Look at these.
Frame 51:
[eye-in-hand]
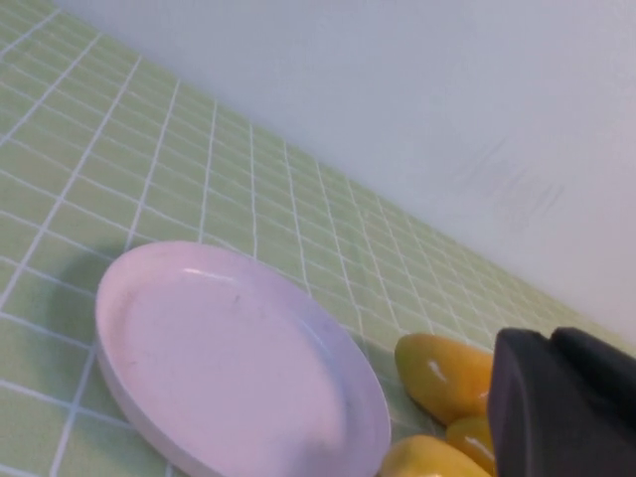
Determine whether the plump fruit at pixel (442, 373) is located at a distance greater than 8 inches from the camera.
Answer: yes
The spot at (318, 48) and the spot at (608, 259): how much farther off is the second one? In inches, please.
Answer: around 5.9 inches
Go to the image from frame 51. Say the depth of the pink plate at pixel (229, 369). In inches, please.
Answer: around 13.5 inches
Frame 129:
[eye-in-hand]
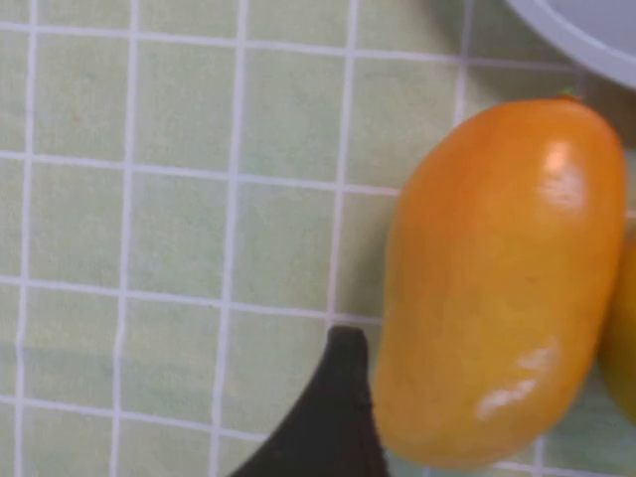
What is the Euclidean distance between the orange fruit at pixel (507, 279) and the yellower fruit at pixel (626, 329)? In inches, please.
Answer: around 1.6 inches
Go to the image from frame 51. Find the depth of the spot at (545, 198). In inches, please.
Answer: around 31.1 inches
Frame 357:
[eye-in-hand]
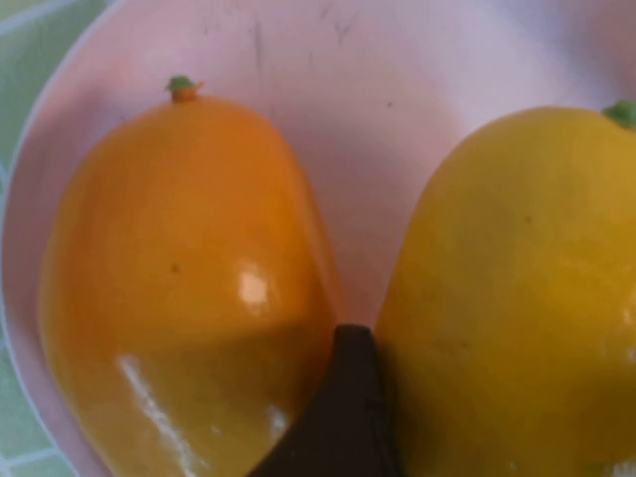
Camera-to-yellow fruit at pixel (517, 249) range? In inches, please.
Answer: around 3.4 inches
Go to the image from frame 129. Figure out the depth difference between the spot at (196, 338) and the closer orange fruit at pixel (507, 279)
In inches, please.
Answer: around 2.9 inches
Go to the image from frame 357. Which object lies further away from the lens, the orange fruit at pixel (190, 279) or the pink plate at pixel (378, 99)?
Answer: the pink plate
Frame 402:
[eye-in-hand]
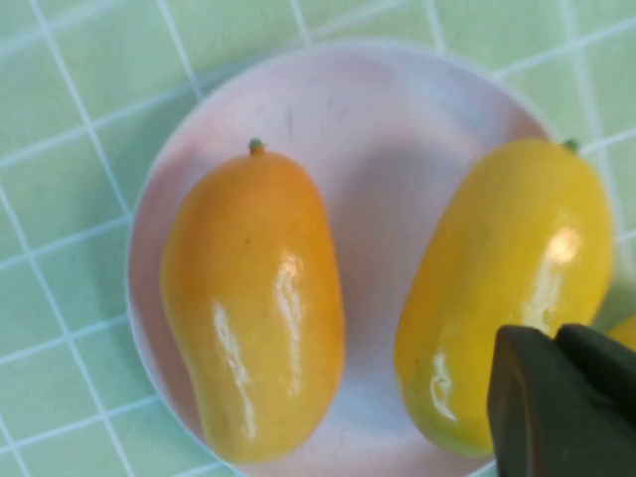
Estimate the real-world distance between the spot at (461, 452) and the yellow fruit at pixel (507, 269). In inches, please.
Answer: around 2.8 inches
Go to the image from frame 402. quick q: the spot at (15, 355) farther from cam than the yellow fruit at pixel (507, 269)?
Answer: yes
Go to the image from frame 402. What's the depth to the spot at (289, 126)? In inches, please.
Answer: around 9.5 inches
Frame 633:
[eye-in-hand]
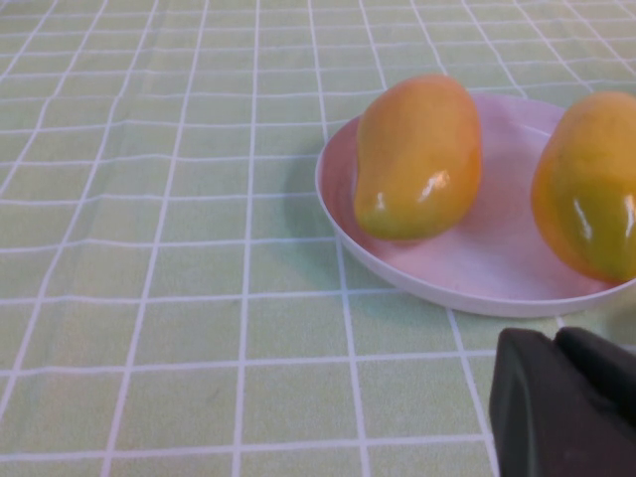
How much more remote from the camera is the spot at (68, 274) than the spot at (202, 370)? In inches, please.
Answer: around 1.7 inches
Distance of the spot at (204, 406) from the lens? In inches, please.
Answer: around 9.6 inches
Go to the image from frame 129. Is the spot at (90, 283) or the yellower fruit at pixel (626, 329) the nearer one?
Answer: the yellower fruit at pixel (626, 329)
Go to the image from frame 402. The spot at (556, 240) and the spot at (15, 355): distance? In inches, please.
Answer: around 9.1 inches
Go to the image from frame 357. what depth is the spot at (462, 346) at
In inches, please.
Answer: around 3.6 inches
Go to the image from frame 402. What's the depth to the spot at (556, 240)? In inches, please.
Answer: around 7.3 inches
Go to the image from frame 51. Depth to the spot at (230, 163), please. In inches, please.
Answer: around 23.7 inches
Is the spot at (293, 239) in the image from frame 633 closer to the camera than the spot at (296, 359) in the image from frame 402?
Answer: no
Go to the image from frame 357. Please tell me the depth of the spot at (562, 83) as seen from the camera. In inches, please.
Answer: around 5.8 inches
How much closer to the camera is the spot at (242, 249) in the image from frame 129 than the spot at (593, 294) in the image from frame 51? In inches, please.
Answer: 25.0 inches
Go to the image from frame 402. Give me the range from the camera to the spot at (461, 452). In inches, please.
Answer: around 8.4 inches
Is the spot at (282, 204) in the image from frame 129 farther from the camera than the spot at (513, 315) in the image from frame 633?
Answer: no
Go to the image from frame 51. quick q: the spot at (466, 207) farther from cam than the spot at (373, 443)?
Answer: yes
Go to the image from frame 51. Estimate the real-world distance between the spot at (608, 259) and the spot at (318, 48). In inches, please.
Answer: around 19.4 inches
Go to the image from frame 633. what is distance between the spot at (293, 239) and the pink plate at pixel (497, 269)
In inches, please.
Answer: around 4.1 inches
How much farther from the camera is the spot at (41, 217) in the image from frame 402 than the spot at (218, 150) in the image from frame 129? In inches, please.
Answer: 1.5 inches
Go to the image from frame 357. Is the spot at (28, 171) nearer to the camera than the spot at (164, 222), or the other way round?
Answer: the spot at (164, 222)
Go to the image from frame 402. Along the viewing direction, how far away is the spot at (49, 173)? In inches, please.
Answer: around 10.1 inches
